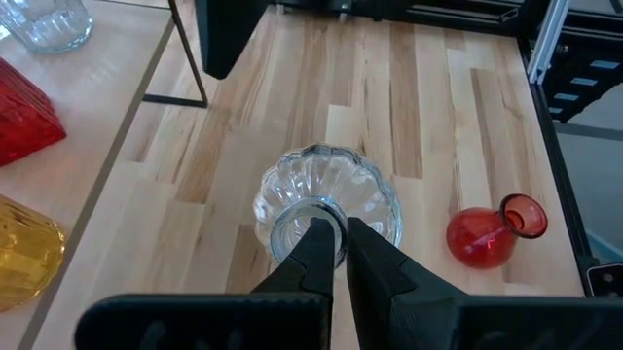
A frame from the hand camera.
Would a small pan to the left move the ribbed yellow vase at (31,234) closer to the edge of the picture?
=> No.
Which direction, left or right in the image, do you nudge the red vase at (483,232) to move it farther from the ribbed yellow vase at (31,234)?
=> Right.
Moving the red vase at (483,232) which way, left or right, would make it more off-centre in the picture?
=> Right.
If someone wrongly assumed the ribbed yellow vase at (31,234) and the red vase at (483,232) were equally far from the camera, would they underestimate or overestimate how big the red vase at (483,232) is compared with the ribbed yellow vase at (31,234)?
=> Underestimate.
